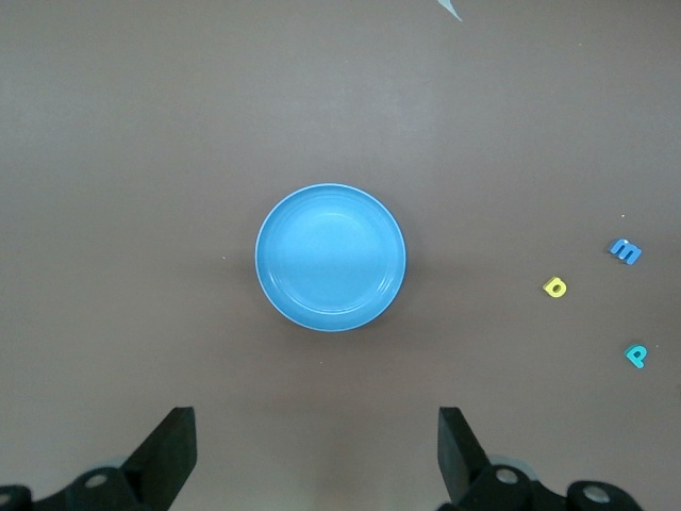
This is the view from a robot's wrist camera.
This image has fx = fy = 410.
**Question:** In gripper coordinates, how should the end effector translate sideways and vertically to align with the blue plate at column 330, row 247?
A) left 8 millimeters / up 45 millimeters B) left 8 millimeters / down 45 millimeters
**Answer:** A

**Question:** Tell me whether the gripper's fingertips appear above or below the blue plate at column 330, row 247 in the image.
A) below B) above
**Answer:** A

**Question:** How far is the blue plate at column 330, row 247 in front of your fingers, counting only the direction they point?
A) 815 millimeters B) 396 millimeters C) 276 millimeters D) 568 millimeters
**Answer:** B

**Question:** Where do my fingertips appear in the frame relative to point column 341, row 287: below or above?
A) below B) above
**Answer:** A

